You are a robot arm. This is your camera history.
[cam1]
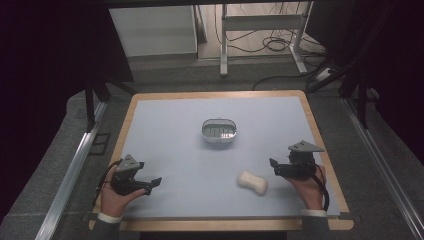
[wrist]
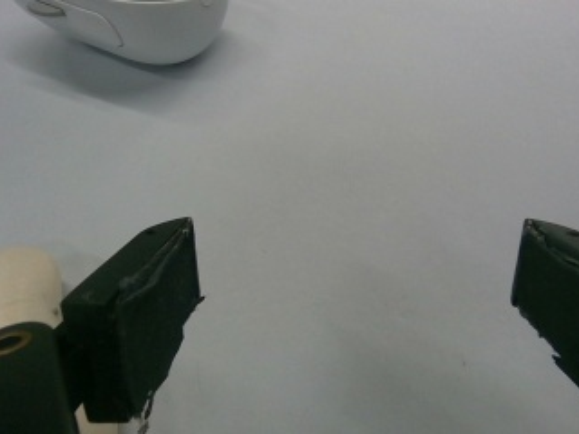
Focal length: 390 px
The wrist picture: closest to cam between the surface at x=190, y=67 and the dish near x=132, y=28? That would be the dish near x=132, y=28.
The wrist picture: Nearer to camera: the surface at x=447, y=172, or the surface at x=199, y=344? Looks like the surface at x=199, y=344.
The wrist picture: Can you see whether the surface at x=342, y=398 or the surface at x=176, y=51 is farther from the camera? That's the surface at x=176, y=51.
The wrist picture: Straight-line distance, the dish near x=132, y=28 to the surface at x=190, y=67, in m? I'd say 0.045 m.
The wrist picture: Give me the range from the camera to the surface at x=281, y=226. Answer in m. 0.181 m, roughly.
